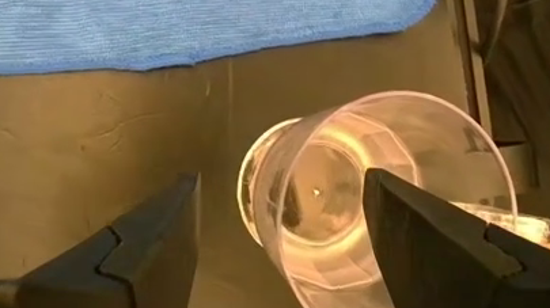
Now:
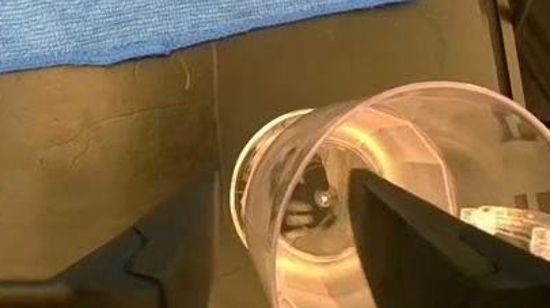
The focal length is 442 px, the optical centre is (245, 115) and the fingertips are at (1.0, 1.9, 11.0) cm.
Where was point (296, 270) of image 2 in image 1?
[292, 251]
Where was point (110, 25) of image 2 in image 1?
[147, 38]
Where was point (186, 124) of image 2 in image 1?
[205, 124]
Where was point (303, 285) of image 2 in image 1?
[297, 262]
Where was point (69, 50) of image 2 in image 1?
[112, 57]
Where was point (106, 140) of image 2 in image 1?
[137, 133]
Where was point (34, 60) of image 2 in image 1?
[83, 63]
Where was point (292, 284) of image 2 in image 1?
[290, 262]
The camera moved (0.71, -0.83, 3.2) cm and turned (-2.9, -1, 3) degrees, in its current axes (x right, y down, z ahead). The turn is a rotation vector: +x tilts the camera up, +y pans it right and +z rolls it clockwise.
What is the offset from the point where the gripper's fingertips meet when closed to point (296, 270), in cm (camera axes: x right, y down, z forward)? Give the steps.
Match in image 1: (292, 251)
Lens distortion: small
Corrected for the turn = (292, 251) rotated by (2.9, 1, -3) degrees = (305, 224)
Disparity in y = 224 - 270 = -46 px
Pixels from centre = 224 - 115 = 109 px
Depth = (focal length * move down - pixels from centre * move ahead) / disparity = (442 * (-0.83) - 109 * 3.2) / (-46) = (-366.86 - 348.8) / (-46) = -715.66 / (-46) = 15.6 cm
Right of the camera = (x - centre x) * depth / focal length = (296 - 245) * 15.6 / 442 = 1.8 cm
Down from the camera = (y - centre y) * depth / focal length = (270 - 115) * 15.6 / 442 = 5.5 cm
From the fingertips = (right, down, depth) - fingertips = (1.8, 5.5, 15.6) - (1.0, 1.9, 11.0) = (0.8, 3.6, 4.6) cm
Would the fingertips close on that exact spot? no
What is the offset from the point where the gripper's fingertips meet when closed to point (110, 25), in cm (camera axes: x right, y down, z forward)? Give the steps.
Match in image 1: (147, 38)
Lens distortion: small
Corrected for the turn = (147, 38) rotated by (2.9, 1, -3) degrees = (150, 20)
Disparity in x = 150 - 110 = 40 px
Pixels from centre = 150 - 245 = -95 px
Depth = (focal length * move right - pixels from centre * move ahead) / disparity = (442 * 0.71 - (-95) * 3.2) / 40 = (313.82 - (-304)) / 40 = 617.82 / 40 = 15.4 cm
Right of the camera = (x - centre x) * depth / focal length = (110 - 245) * 15.4 / 442 = -4.7 cm
Down from the camera = (y - centre y) * depth / focal length = (25 - 115) * 15.4 / 442 = -3.1 cm
From the fingertips = (right, down, depth) - fingertips = (-4.7, -3.1, 15.4) - (1.0, 1.9, 11.0) = (-5.7, -5.0, 4.4) cm
Would the fingertips close on that exact spot? no
